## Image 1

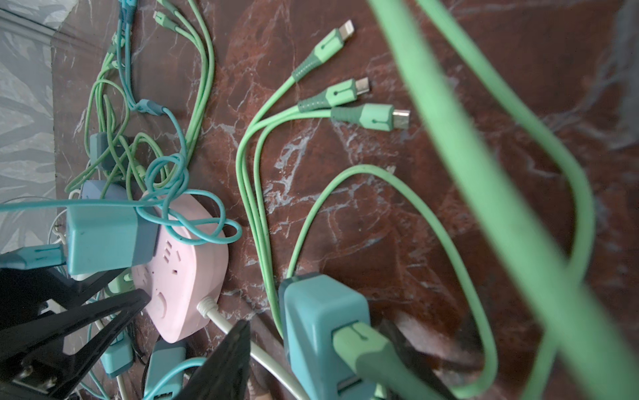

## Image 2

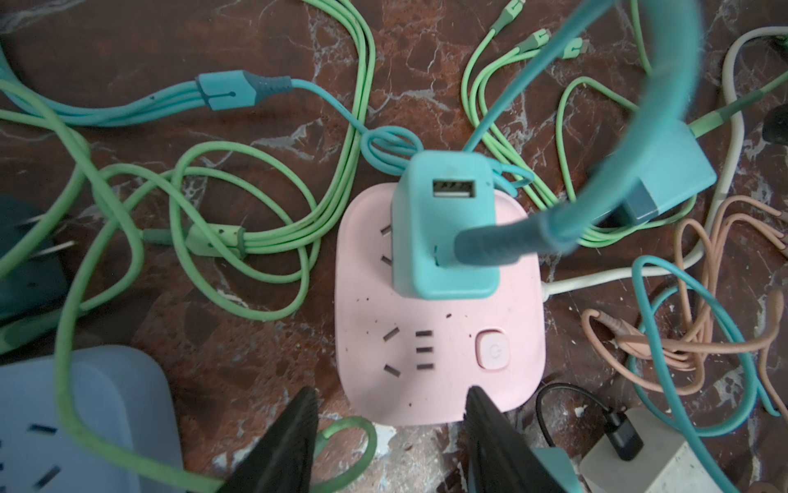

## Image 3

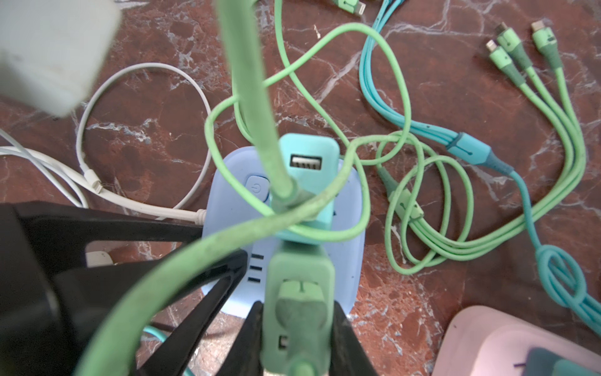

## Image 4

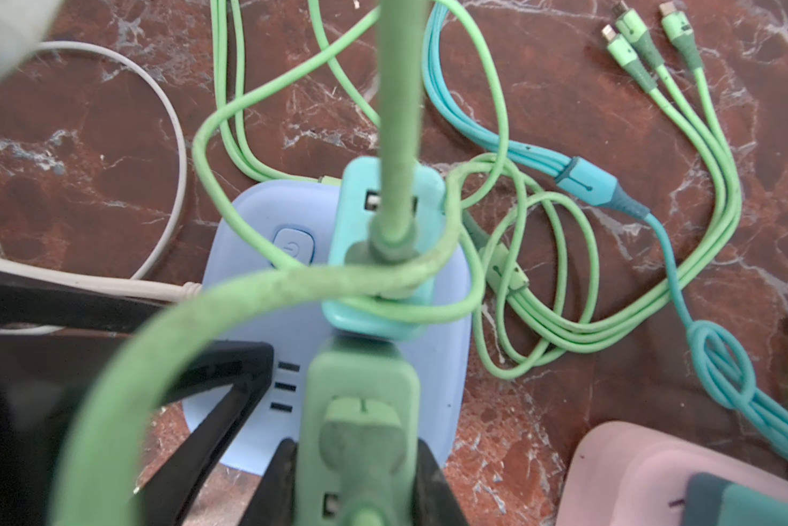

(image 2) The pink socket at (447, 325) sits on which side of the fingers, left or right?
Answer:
Right
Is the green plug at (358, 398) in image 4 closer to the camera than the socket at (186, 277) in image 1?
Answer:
Yes
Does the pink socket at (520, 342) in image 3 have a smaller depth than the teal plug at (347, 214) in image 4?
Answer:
No
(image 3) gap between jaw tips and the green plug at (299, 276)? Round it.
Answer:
1 in
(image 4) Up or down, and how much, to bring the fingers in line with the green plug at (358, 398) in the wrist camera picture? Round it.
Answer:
Up 1 in
